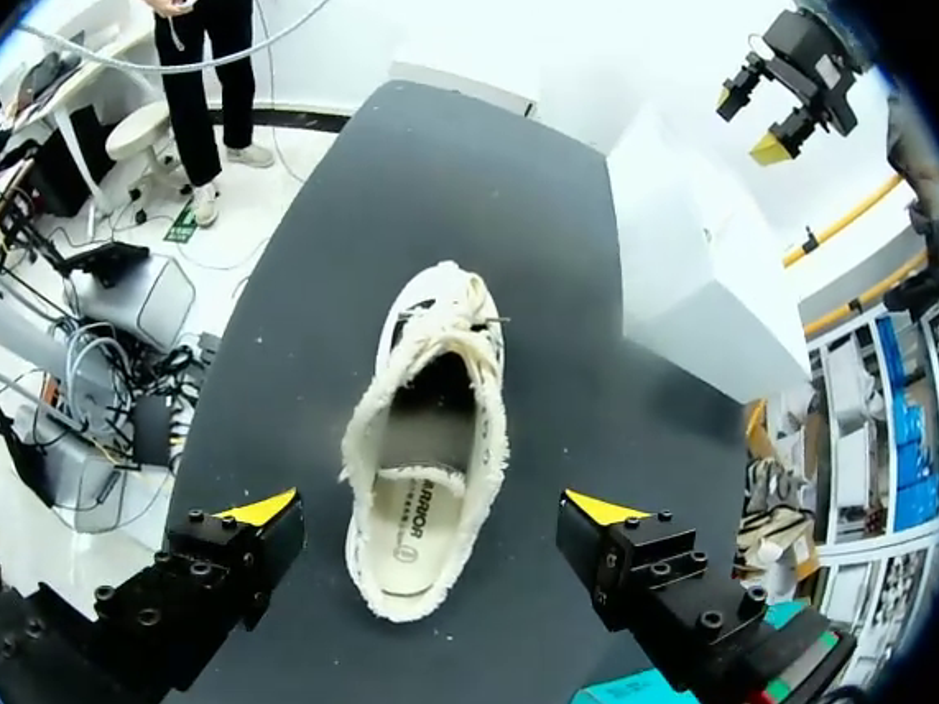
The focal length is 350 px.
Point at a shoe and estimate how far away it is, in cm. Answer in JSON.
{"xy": [416, 500], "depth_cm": 23.6}
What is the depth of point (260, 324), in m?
0.267
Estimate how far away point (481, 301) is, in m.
0.223
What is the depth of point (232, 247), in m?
1.047
